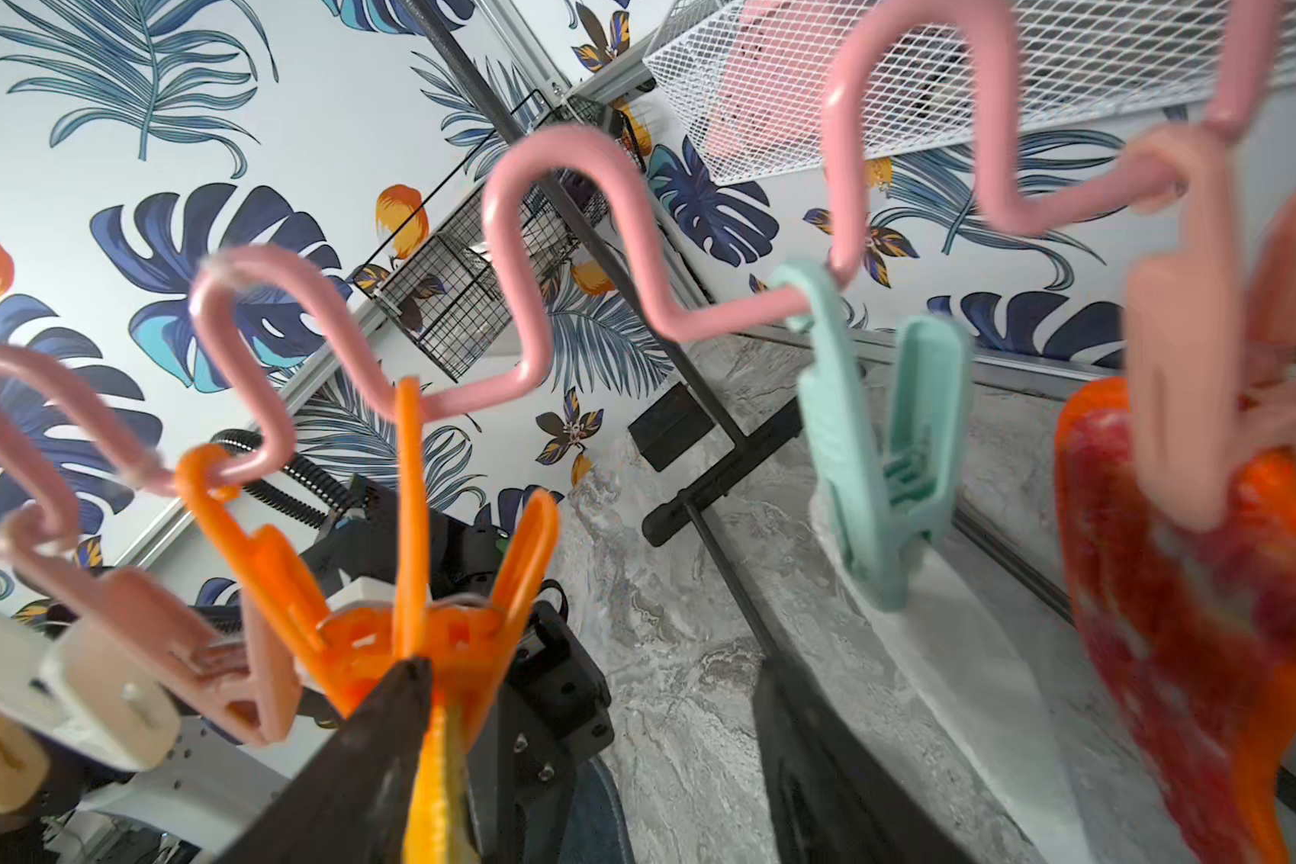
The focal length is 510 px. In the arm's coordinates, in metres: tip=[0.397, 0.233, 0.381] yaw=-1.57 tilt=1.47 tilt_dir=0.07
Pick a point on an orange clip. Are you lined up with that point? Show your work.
Orange clip: at (348, 646)
Going straight down, the gripper lands: below the image
Gap right in the image ≈ -0.040 m
Gap up in the image ≈ 0.008 m
Image right, in the arm's axes = (cos(yaw), sin(yaw)) = (cos(-1.57), sin(-1.57)) = (0.001, -1.000)
Image up, in the arm's axes = (-sin(yaw), cos(yaw)) = (1.000, 0.001)
Move = gap right × image right + gap up × image up = -0.040 × (0.001, -1.000) + 0.008 × (1.000, 0.001) = (0.008, 0.040) m
Target = tip + move = (0.397, 0.233) + (0.008, 0.040) = (0.405, 0.273) m
Length of the move = √(0.008² + 0.040²) = 0.041 m
Lined up (within 0.02 m)? 0.041 ≥ 0.02, so no
